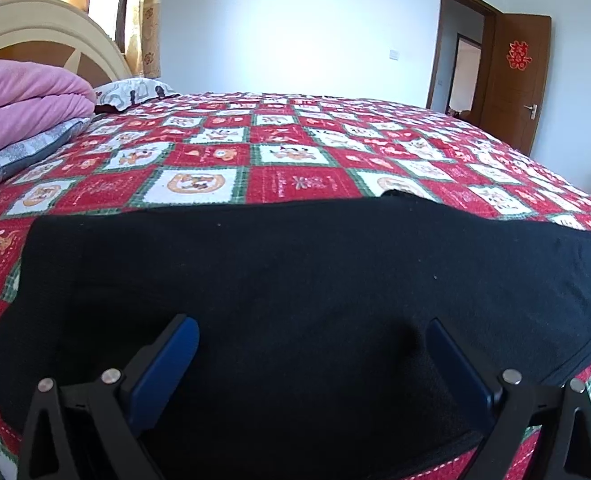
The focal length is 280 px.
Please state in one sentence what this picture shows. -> The picture shows a piece of black fabric lying on a bed with a patterned cover, with gripper fingers visible at the lower edge of the view.
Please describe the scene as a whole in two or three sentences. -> In a bedroom with pale walls, a dark cloth item is spread across a bed covered in a red and white checked pattern with animal pictures. Folded pink bedding and a pillow lie near the headboard at the left, and an open brown door bearing a red decoration stands at the upper right. Two gripper fingers, each with a blue pad, extend into the foreground.
Would you say the brown door located at (521, 82) sits under 70 centimeters away from the camera? (Y/N) -> N
Give me the range from the camera to the black pants located at (319, 283). -> 12.7 centimeters
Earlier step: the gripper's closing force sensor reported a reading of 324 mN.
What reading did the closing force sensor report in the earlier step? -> 324 mN
Taking depth into account, what's the distance between the black pants located at (319, 283) and the brown door located at (521, 82)? -> 306.9 centimeters
